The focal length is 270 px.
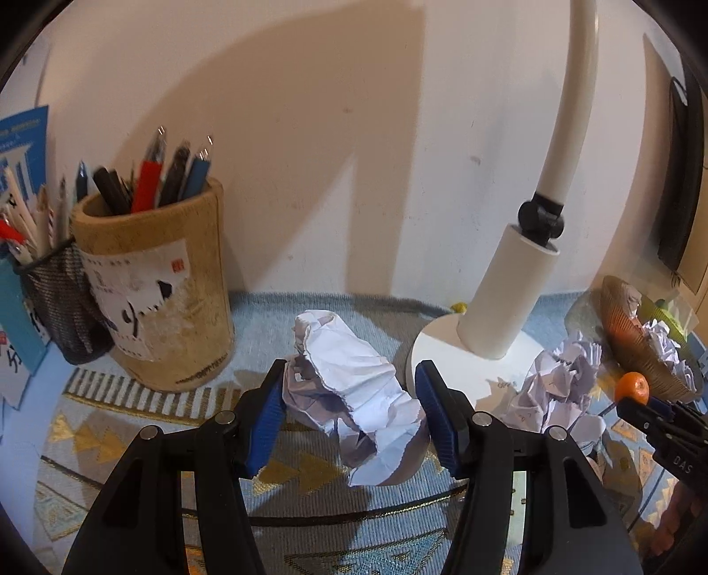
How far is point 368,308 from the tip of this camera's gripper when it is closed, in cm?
10.8

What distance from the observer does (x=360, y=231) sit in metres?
0.196

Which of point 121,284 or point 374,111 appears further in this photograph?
point 374,111

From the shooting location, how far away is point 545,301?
277 mm

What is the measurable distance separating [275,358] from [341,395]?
4.17 inches

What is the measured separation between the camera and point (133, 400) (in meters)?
0.124

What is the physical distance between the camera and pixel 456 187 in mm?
182

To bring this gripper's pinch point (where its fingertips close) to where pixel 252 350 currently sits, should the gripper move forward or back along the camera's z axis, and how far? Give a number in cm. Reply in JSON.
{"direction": "forward", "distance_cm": 5.1}

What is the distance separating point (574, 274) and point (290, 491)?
0.384 meters

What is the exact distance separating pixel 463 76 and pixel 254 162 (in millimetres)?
158

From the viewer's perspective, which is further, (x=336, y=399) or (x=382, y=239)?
(x=382, y=239)

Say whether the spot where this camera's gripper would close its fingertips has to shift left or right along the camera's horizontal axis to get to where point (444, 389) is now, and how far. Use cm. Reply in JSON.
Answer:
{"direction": "right", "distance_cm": 3.6}

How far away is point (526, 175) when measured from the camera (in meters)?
0.178

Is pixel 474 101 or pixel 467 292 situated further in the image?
pixel 467 292

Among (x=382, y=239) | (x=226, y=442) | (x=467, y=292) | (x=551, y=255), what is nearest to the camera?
(x=226, y=442)

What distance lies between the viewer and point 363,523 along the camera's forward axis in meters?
0.098

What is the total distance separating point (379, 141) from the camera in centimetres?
15.6

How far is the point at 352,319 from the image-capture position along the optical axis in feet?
0.735

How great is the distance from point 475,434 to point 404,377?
0.114 meters

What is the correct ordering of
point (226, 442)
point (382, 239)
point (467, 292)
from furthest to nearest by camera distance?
point (467, 292)
point (382, 239)
point (226, 442)

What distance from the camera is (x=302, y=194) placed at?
17.2 cm

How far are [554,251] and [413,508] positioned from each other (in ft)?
0.570

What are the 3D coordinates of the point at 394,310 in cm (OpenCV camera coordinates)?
(4.2, 1.4, 23.9)

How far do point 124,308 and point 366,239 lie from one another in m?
0.166

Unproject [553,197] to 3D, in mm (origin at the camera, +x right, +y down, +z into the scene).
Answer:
(125, -59, 121)

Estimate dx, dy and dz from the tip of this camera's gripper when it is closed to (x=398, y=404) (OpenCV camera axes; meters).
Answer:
(0.019, 0.005, -0.039)

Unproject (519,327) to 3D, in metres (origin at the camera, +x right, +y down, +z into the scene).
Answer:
(0.126, 0.024, 0.169)
